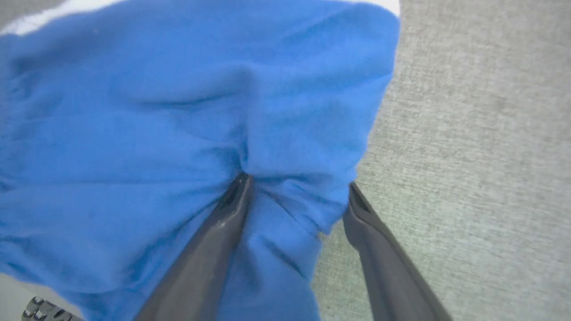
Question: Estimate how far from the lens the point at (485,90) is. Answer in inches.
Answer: Around 3.6 inches

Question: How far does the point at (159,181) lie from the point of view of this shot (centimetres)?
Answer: Around 9.1 centimetres

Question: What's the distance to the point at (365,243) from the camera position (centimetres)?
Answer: Around 7.5 centimetres

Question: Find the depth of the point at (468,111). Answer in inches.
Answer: Around 3.7 inches

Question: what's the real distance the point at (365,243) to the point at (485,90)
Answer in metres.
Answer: Around 0.084 metres

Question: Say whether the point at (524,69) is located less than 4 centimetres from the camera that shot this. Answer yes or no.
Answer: No

